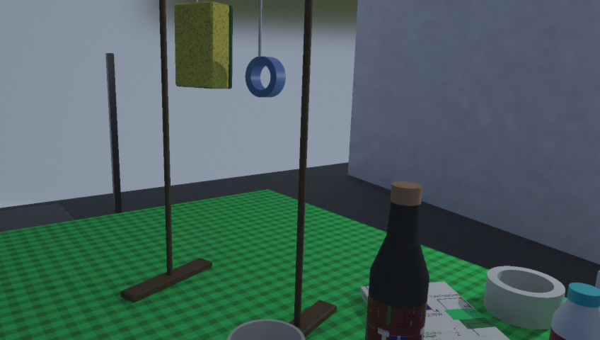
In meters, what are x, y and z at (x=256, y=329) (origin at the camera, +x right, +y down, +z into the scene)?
(-0.040, 0.146, 0.408)

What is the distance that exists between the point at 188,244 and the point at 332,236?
0.301 m

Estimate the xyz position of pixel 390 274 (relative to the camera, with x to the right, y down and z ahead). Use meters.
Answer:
(0.088, 0.102, 0.433)

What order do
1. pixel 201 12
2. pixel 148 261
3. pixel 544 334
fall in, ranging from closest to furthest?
pixel 201 12 < pixel 544 334 < pixel 148 261

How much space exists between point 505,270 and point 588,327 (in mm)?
245

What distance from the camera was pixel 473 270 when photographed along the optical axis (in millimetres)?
806

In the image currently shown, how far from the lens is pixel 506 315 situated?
0.632m

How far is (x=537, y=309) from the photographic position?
24.06 inches

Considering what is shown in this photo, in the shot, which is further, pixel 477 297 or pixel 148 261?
pixel 148 261

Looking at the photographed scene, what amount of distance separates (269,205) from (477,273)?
0.551 meters

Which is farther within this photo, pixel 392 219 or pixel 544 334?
pixel 544 334

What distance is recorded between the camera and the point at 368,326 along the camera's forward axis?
46.2cm

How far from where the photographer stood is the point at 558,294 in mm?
619

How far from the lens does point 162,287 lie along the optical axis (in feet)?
2.260

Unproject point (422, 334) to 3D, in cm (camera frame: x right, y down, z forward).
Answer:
(12.5, 16.8, 45.2)

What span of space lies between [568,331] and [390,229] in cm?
21.6

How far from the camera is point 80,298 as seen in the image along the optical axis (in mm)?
658

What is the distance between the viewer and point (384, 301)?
438 millimetres

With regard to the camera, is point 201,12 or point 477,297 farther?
point 477,297

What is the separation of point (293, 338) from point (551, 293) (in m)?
0.420

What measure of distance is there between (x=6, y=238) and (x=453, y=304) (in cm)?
84.1

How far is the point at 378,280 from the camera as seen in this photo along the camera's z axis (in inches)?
17.34

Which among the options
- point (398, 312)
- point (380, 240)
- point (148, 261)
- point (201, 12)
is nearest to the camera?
point (398, 312)
